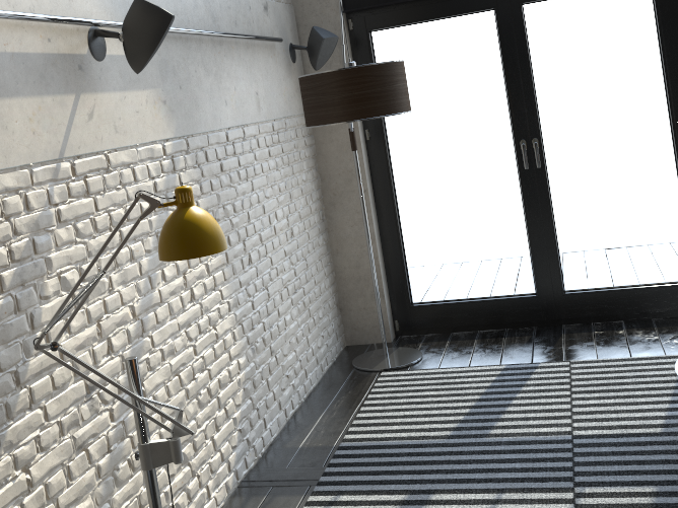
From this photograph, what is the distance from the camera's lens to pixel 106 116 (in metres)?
3.52

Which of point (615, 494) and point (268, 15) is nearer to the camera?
point (615, 494)

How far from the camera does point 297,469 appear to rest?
15.1 ft

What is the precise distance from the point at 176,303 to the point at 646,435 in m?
2.28

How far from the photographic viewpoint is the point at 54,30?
3189 mm

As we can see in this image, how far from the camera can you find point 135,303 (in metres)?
3.64

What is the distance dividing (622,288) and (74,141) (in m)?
4.25

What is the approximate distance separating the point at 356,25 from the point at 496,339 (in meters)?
2.40

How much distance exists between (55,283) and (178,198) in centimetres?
80

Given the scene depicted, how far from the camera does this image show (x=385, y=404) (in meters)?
5.35

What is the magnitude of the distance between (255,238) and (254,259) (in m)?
0.12

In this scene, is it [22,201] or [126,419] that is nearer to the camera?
[22,201]

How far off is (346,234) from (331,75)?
2.30 meters

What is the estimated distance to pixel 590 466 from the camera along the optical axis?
4.20 metres

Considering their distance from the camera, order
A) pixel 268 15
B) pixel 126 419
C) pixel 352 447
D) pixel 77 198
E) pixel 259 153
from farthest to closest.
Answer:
pixel 268 15
pixel 259 153
pixel 352 447
pixel 126 419
pixel 77 198

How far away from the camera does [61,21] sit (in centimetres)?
315

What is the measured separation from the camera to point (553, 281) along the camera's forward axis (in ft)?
21.0

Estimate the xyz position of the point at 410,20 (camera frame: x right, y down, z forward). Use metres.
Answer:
(0.51, -1.65, 6.26)

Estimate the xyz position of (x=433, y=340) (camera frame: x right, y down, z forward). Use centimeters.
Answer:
(66, 60, 654)

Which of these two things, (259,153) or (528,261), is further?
(528,261)

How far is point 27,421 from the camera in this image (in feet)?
9.46

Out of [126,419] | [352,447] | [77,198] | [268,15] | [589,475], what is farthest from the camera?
[268,15]

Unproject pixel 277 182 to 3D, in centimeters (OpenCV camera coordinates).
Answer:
(-38, -45, 557)
